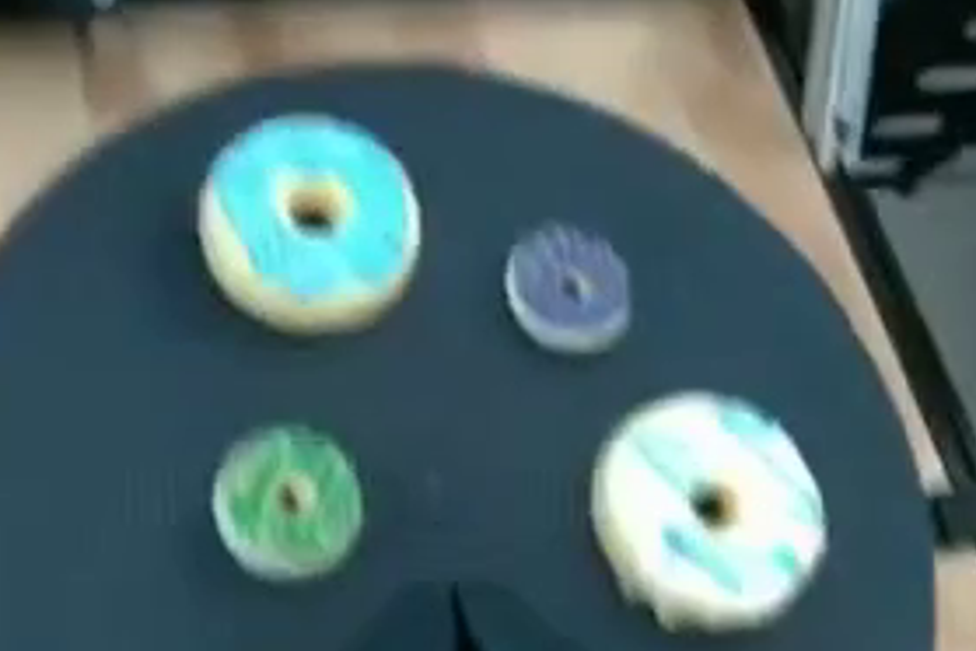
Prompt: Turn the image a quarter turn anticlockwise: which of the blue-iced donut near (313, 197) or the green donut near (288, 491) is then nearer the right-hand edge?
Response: the green donut

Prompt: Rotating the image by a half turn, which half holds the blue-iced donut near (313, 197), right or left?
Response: right

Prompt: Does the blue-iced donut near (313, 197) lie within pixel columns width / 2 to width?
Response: no

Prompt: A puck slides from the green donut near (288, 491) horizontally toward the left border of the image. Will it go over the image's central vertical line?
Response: no

